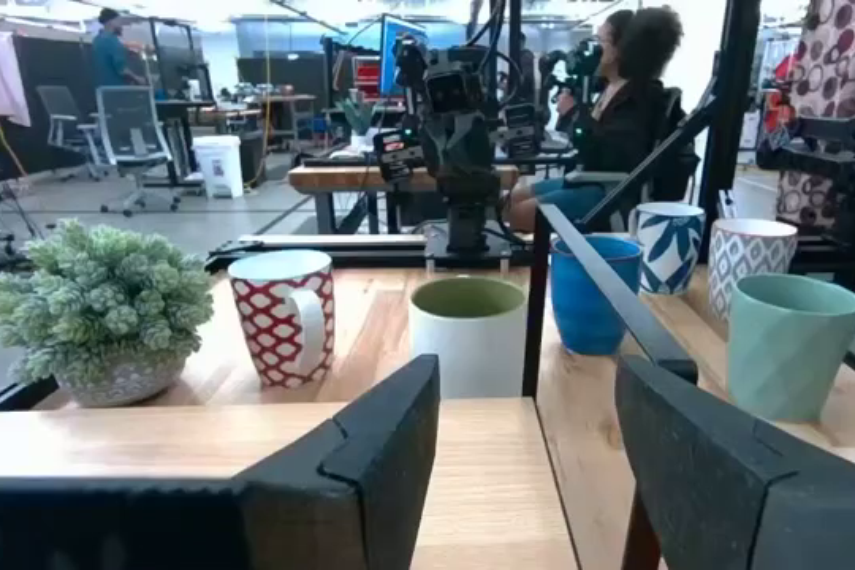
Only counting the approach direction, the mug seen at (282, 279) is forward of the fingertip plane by 28.3 cm.
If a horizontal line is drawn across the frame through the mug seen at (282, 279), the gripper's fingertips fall below it.
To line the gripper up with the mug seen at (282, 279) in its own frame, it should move 17.2 cm to the left and 7.4 cm down.
